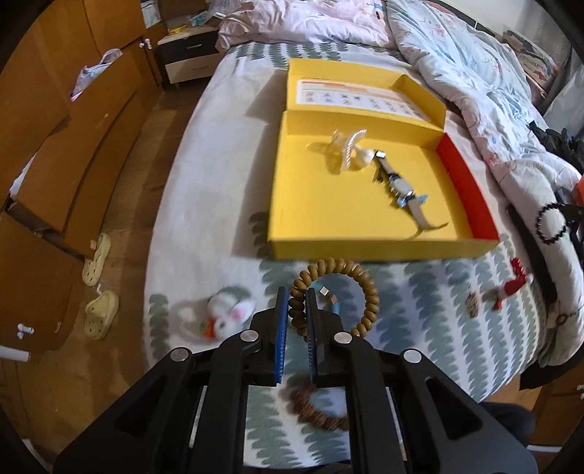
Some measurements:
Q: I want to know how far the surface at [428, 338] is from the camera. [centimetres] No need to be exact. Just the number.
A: 24
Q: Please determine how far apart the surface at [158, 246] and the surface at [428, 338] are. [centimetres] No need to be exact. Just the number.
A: 42
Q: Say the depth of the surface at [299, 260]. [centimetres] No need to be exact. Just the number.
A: 28
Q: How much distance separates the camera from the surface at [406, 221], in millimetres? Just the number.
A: 297
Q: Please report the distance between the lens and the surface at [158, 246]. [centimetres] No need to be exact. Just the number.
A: 31
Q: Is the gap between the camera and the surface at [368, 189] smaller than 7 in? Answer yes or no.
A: No.
